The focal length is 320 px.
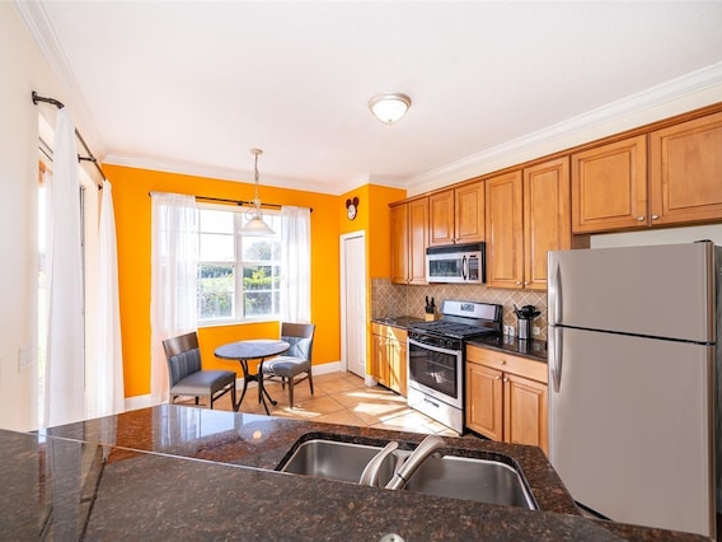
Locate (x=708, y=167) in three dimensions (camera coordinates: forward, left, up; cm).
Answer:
(188, -200, 60)

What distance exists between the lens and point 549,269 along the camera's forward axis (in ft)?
7.36

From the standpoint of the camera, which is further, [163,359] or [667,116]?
[163,359]

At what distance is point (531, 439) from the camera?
2460mm

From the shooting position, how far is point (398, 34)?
5.66 feet

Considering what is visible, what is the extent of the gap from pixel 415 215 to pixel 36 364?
11.7 feet

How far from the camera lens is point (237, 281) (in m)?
4.26

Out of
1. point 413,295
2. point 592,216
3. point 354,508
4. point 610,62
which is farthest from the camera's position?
point 413,295

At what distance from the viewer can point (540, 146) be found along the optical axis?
2974mm

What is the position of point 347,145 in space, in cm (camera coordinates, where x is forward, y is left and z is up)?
(323, 13, 125)

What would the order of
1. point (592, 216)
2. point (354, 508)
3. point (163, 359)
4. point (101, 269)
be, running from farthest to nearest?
point (163, 359), point (101, 269), point (592, 216), point (354, 508)

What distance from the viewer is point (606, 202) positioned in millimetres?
2326

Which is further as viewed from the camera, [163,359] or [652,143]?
[163,359]

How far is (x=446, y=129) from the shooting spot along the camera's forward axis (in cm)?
287

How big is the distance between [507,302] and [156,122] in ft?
11.9

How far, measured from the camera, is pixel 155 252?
3.60m

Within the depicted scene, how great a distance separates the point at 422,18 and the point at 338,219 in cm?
339

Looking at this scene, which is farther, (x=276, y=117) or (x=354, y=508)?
(x=276, y=117)

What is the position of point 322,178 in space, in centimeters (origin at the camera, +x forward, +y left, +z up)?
(439, 52, 125)

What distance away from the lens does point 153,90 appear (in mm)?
2262

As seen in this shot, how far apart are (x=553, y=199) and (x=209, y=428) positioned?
9.29 feet

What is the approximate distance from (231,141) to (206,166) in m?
0.97

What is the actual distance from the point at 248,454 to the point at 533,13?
7.50ft
